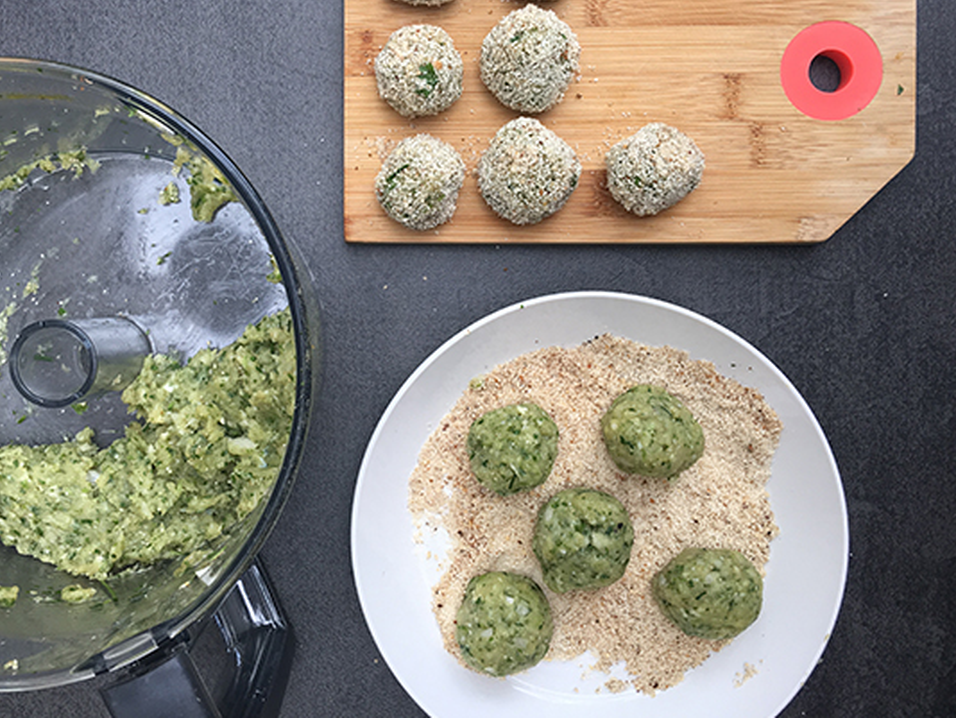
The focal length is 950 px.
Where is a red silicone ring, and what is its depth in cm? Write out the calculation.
Position in the image: (845, 59)
Edges: (781, 85), (881, 58)
Size in the image = sqrt((881 - 781)**2 + (85 - 58)**2) = 104 px
True size ~ 4.5 cm
Depth = focal length * true size / size in the image = 950 * 4.5 / 104 = 41.1 cm
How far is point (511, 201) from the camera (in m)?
0.395
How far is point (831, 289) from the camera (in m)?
0.421
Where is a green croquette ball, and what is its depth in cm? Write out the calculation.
Position in the image: (709, 593)
Edges: (650, 584), (761, 600)
Size in the image = sqrt((761 - 650)**2 + (600 - 584)**2) = 112 px
True size ~ 4.5 cm
Depth = focal length * true size / size in the image = 950 * 4.5 / 112 = 38.2 cm
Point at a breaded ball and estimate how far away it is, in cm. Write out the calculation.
Position in the image: (530, 59)
Edges: (514, 110), (545, 9)
Size in the image = sqrt((545 - 514)**2 + (110 - 9)**2) = 106 px
True size ~ 4.3 cm
Depth = focal length * true size / size in the image = 950 * 4.3 / 106 = 38.5 cm
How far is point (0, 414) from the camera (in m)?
0.365
